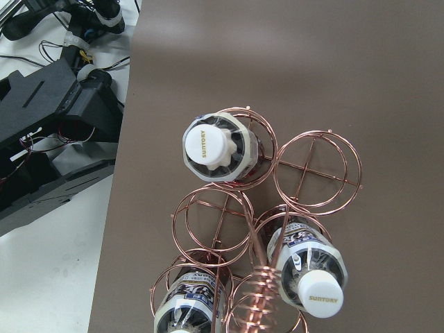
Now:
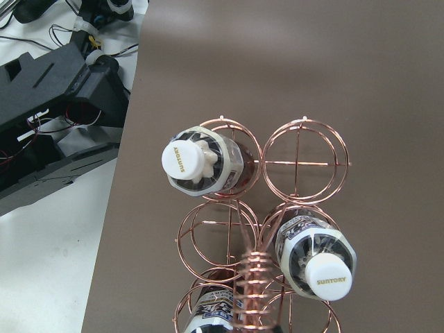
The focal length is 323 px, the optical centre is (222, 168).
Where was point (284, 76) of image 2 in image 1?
[282, 84]
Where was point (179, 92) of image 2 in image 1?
[174, 105]
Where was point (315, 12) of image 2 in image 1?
[310, 16]
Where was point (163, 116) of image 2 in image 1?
[158, 130]
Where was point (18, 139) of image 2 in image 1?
[11, 159]
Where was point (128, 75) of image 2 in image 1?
[122, 88]
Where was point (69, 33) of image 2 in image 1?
[59, 49]
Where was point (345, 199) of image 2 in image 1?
[351, 208]
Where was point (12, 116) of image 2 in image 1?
[3, 138]
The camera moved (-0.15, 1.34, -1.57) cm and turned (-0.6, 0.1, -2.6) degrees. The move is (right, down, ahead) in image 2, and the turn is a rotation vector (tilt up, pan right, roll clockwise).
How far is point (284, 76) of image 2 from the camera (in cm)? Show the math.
Same point in image 1: (282, 84)
Lens distortion: small
With the camera's turn undone = (282, 84) rotated by (0.6, -0.1, 2.6) degrees = (285, 83)
Parallax in y = 83 - 76 = 7 px, too small to triangulate
Depth by eye ≈ 45.0 cm
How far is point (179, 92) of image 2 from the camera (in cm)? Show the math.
Same point in image 1: (174, 105)
Lens distortion: small
With the camera's turn undone = (174, 105) rotated by (0.6, -0.1, 2.6) degrees = (176, 99)
Parallax in y = 99 - 92 = 7 px, too small to triangulate
Depth by eye ≈ 46.8 cm
